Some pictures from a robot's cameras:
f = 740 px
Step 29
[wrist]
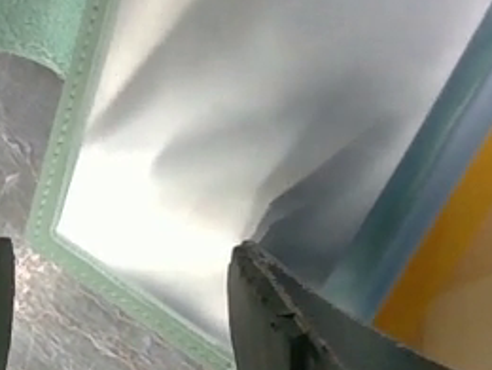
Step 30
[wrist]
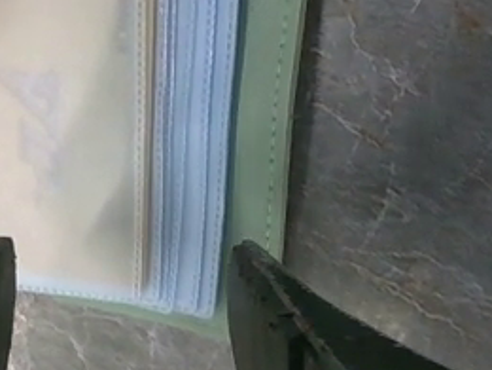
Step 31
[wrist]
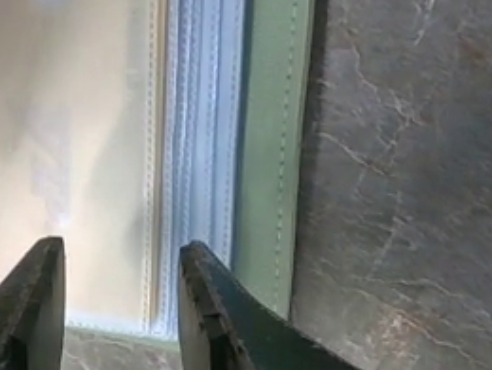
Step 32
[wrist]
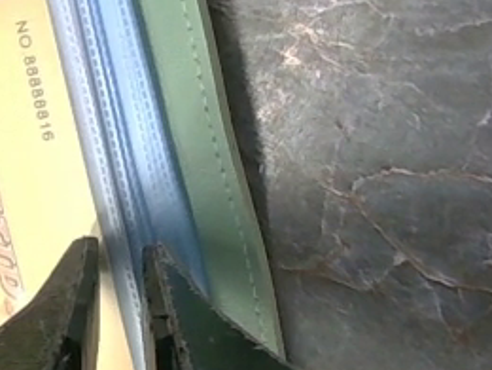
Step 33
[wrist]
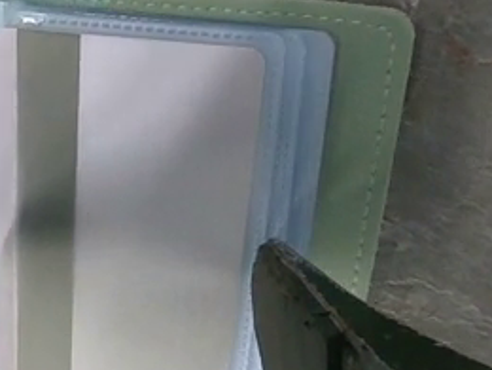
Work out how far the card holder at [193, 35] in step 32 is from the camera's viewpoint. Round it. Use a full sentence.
The card holder at [193, 35] in step 32 sits 0.14 meters from the camera.
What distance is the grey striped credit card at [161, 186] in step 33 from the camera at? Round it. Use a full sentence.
The range from the camera to the grey striped credit card at [161, 186] in step 33 is 0.16 meters.
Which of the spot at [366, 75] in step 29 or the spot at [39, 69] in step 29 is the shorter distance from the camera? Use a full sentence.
In the comparison between the spot at [366, 75] in step 29 and the spot at [39, 69] in step 29, the closer to the camera is the spot at [366, 75] in step 29.
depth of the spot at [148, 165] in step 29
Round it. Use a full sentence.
The spot at [148, 165] in step 29 sits 0.16 meters from the camera.
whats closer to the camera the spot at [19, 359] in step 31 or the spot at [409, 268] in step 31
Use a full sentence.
Checking the spot at [19, 359] in step 31 against the spot at [409, 268] in step 31, the one with less depth is the spot at [19, 359] in step 31.
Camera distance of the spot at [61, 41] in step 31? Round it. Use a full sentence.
The depth at the spot at [61, 41] in step 31 is 0.16 meters.
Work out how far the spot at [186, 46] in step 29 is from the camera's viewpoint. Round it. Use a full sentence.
The photo places the spot at [186, 46] in step 29 at a depth of 0.15 meters.
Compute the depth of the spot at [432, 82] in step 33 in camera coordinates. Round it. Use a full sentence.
Relative to the camera, the spot at [432, 82] in step 33 sits at a depth of 0.15 meters.
